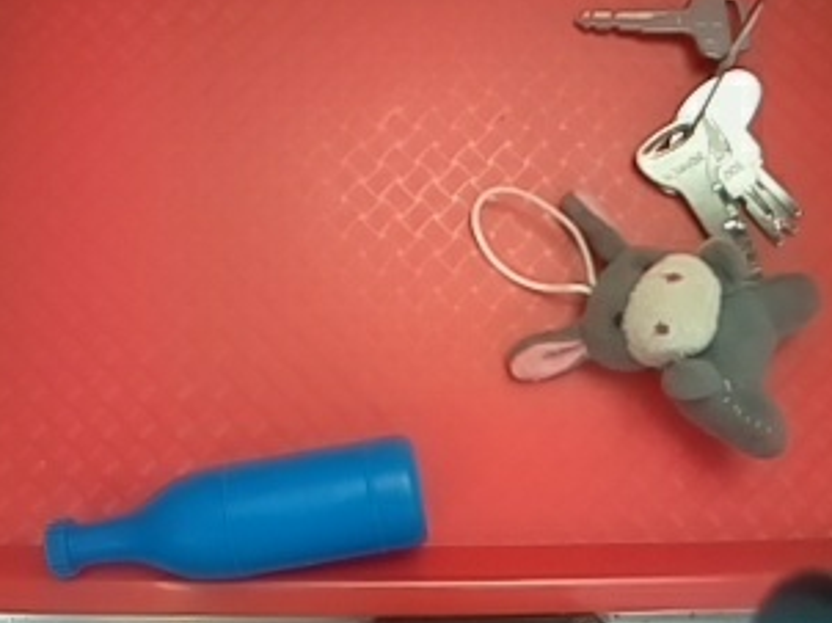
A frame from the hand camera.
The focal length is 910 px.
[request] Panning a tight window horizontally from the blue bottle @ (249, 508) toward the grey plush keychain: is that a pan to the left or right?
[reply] Right.
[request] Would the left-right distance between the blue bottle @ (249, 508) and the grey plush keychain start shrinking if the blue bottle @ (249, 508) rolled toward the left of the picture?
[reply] No.
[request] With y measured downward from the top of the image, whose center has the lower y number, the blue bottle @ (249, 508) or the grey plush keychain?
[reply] The grey plush keychain.
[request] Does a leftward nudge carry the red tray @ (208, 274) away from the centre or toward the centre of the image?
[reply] Away from the centre.
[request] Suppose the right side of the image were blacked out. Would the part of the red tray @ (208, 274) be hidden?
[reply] No.
